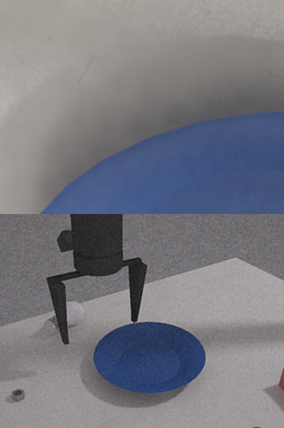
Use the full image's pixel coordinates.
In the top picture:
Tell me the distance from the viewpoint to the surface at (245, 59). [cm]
About 16.3 cm.
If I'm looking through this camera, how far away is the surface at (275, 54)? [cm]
About 16.2 cm.
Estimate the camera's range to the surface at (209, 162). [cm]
About 17.4 cm.
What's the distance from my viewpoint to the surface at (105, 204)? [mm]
About 179 mm.
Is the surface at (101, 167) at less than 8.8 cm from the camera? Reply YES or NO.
NO.
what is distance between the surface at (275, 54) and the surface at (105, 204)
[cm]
About 7.0 cm.
